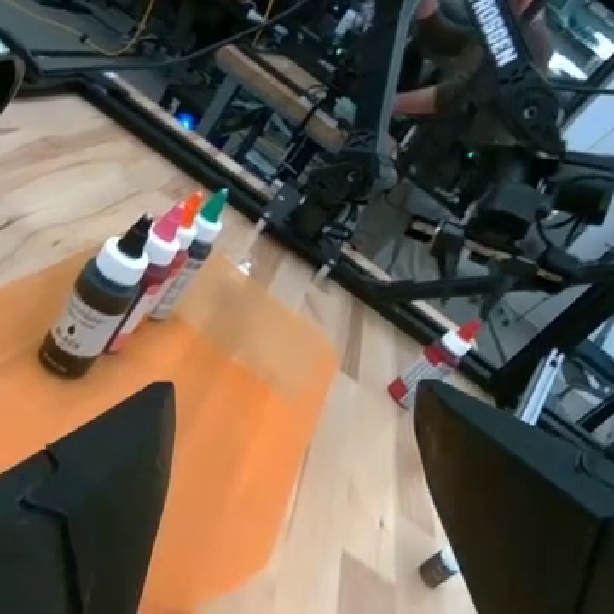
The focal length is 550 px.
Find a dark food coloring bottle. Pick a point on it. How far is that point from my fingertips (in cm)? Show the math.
Where the fingertips would meet: at (300, 408), depth ≈ 11.0 cm
Dark food coloring bottle: at (106, 283), depth ≈ 32.4 cm
Forward = object depth − fingertip depth = 32.4 − 11.0 = 21.4 cm
Right of the fingertips ≈ -9.4 cm
Down from the fingertips ≈ -3.6 cm
Distance = √(forward² + right² + down²) = √(21.4² + (-9.4)² + (-3.6)²) = 23.6 cm
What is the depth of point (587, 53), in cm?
362.9
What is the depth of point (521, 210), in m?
0.562
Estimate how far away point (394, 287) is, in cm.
79.5
